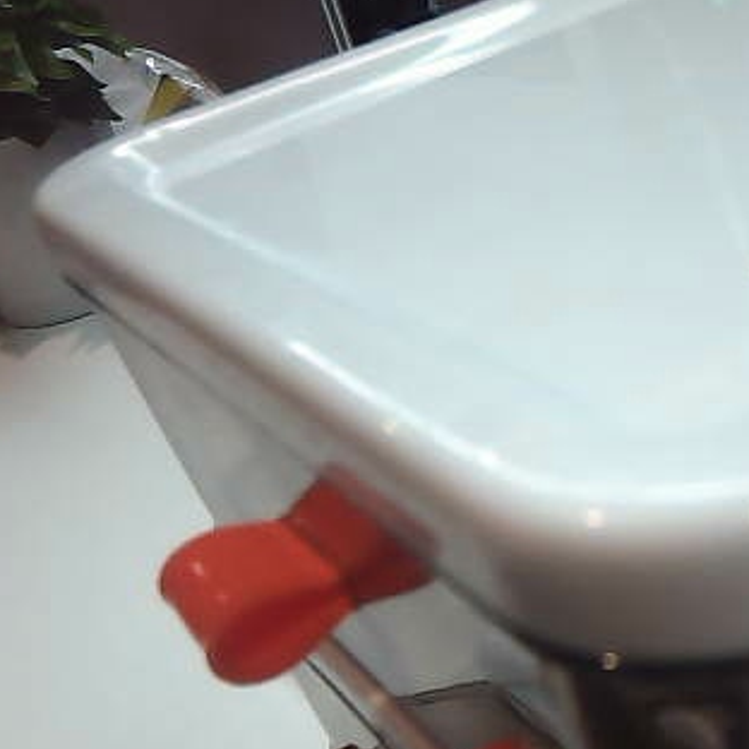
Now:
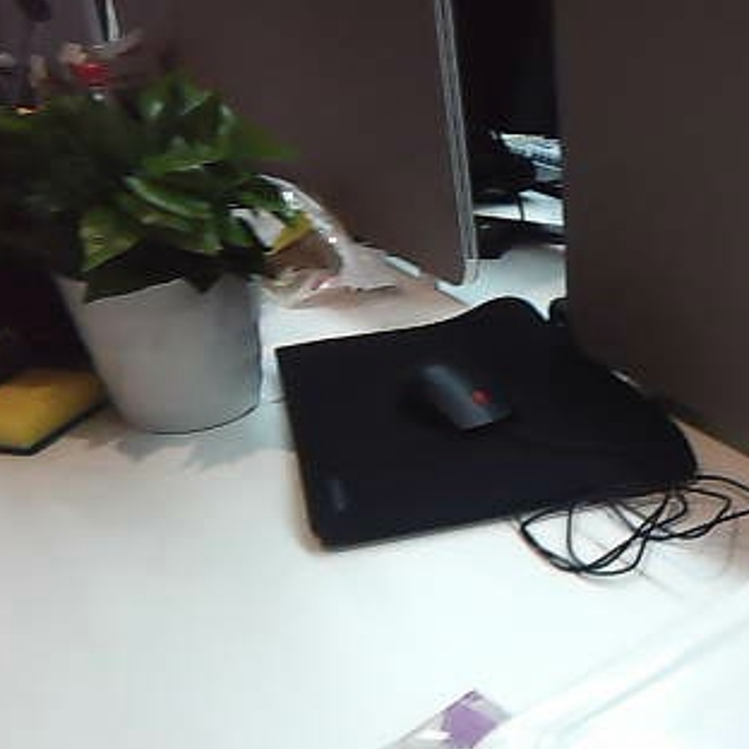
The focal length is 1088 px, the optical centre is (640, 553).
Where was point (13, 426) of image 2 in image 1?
out of view
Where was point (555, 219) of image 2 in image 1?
hidden
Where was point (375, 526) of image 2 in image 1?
hidden
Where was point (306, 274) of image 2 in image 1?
hidden
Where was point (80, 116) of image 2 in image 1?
out of view
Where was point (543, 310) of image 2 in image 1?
hidden
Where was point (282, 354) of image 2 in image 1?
hidden
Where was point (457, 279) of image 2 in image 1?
hidden
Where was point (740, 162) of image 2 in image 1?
out of view
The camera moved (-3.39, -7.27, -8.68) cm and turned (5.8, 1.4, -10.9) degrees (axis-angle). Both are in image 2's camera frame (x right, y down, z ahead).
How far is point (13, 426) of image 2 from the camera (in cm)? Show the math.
Match in image 1: out of view, so can't triangulate
Depth by eye ~ 90.4 cm
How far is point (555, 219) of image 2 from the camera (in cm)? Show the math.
Match in image 1: hidden, so can't triangulate
Depth by eye ~ 140.7 cm
